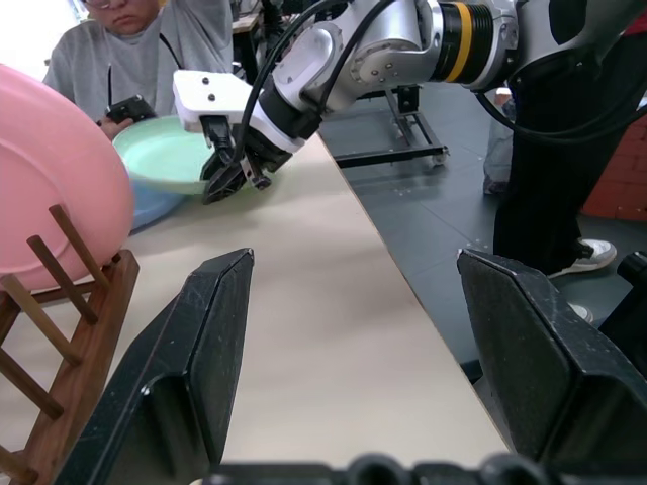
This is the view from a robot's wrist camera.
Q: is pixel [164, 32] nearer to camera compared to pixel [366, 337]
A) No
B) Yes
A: A) No
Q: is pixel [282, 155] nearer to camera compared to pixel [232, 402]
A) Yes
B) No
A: B) No
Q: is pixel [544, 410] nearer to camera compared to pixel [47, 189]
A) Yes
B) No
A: A) Yes
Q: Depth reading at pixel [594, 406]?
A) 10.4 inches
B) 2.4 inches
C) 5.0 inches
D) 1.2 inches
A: B) 2.4 inches
